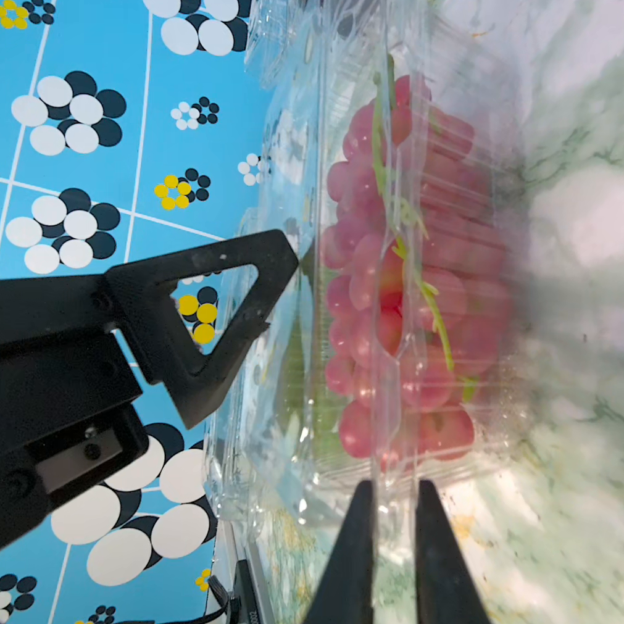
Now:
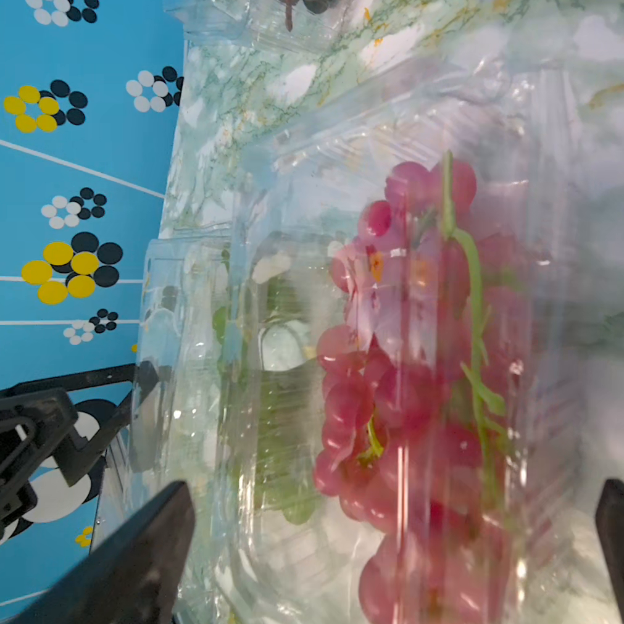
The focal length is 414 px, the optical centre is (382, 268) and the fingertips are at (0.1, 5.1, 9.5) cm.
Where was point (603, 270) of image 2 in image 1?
[555, 105]
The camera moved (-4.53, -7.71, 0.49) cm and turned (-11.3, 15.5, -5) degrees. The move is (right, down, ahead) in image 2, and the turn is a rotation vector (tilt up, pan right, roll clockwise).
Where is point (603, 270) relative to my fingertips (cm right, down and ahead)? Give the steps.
Match in image 1: (555, 105)
Lens distortion: small
With the camera's turn undone = (555, 105) rotated by (11.3, -15.5, 5) degrees = (461, 31)
Disparity in y = 31 - 270 = -239 px
Pixels from centre = 31 - 268 = -237 px
Depth = (focal length · move down - pixels from centre · move ahead) / disparity = (414 · (-7.71) - (-237) · 0.49) / (-239) = (-3191.94 - (-116.13)) / (-239) = -3075.81 / (-239) = 12.9 cm
Right of the camera = (x - centre x) · depth / focal length = (603 - 382) · 12.9 / 414 = 6.9 cm
Down from the camera = (y - centre y) · depth / focal length = (270 - 268) · 12.9 / 414 = 0.1 cm
From the fingertips = (right, down, depth) - fingertips = (6.9, 0.1, 12.9) - (0.1, 5.1, 9.5) = (6.8, -5.0, 3.4) cm
Between the fingers? no
